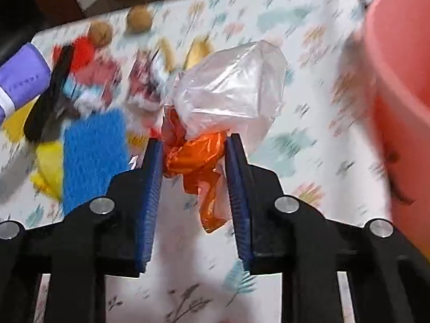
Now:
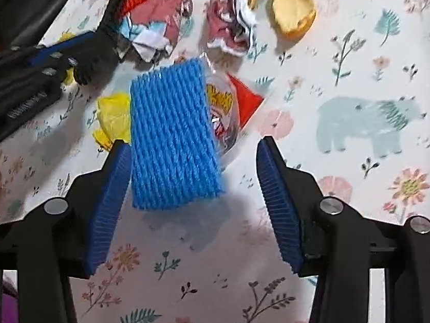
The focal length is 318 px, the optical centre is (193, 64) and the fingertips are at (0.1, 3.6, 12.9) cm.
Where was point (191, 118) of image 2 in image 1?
[112, 155]
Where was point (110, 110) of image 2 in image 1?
[46, 156]
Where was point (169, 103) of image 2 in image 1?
[95, 146]
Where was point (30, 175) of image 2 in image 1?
out of view
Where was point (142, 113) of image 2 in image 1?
[73, 155]
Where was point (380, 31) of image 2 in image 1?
[277, 83]
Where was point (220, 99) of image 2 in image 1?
[137, 141]
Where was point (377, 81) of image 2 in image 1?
[272, 121]
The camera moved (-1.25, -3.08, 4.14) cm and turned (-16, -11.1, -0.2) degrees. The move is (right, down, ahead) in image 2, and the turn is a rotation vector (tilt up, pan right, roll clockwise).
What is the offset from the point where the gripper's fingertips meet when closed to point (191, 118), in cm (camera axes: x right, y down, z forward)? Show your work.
In image 1: (112, 155)
Lens distortion: too large to triangulate
Depth by eye ≈ 18.1 cm
Right of the camera = (x − centre x) × depth ÷ focal length = (191 − 193) × 18.1 ÷ 318 = -0.1 cm
Down from the camera = (y − centre y) × depth ÷ focal length = (118 − 64) × 18.1 ÷ 318 = 3.1 cm
Offset = (right, down, depth) − fingertips = (-0.1, 3.1, 18.1) − (0.1, 3.6, 12.9) = (-0.2, -0.5, 5.2) cm
If I closed now, would that point be between the fingertips? no
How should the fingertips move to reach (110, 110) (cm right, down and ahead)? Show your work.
In image 1: (46, 156)
Lens distortion: too large to triangulate
Depth by eye ≈ 23.3 cm
Right of the camera ≈ -6.3 cm
Down from the camera ≈ 3.4 cm
Offset = (right, down, depth) − fingertips = (-6.3, 3.4, 23.3) − (0.1, 3.6, 12.9) = (-6.4, -0.2, 10.4) cm
If I closed now, would that point be between the fingertips? no
